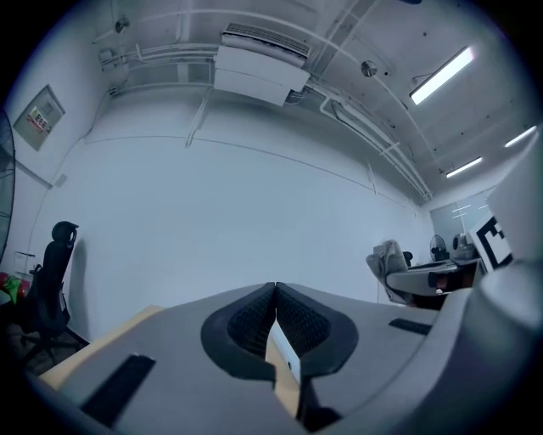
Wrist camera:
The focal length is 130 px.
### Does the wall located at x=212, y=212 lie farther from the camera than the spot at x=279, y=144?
no

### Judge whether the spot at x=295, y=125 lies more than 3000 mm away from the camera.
no

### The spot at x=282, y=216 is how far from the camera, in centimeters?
about 107.9 cm

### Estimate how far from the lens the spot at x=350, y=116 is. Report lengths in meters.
about 1.273 m

